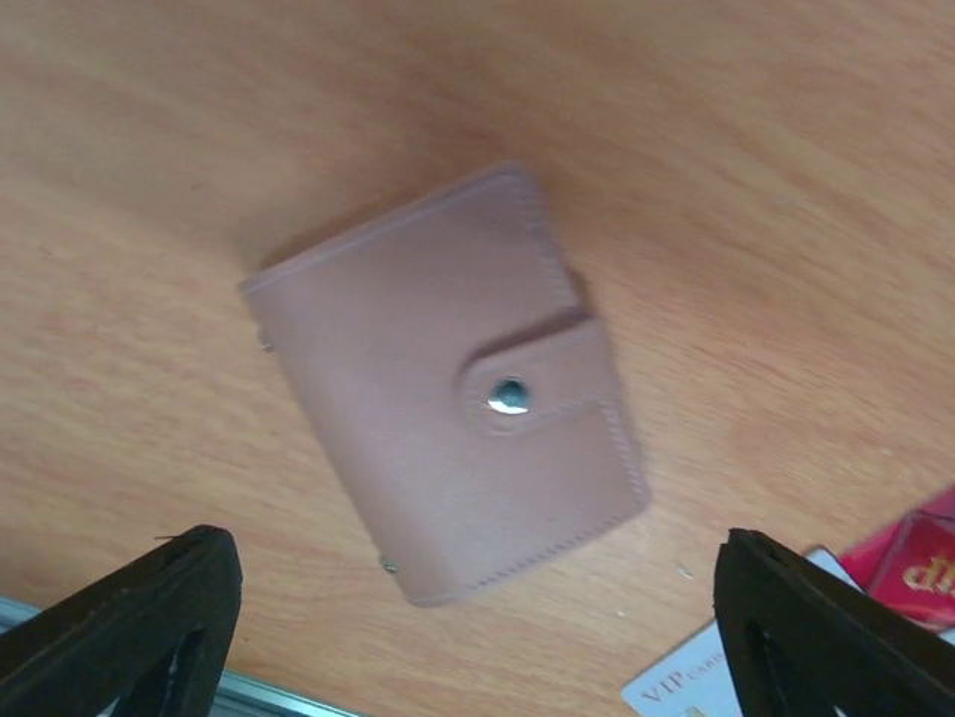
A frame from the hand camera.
What would you say the width of the card holder is?
(1) 80 millimeters
(2) 138 millimeters
=> 1
What's the distance to the red VIP card located at <913, 581> from the camera position?
(1) 191 millimeters
(2) 103 millimeters
=> 1
How far away does the card holder sit from the point where this was shot?
(1) 265 millimeters
(2) 146 millimeters
=> 2
